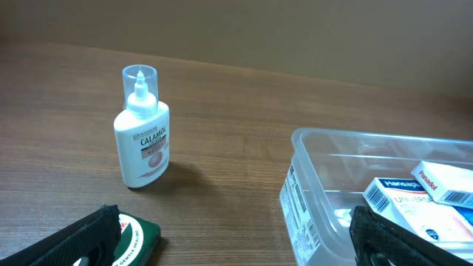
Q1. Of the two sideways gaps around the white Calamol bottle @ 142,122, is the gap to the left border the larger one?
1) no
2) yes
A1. 1)

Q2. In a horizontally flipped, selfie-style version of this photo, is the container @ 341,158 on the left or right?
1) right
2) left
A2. 2)

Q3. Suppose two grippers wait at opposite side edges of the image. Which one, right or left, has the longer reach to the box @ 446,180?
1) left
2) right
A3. 1)

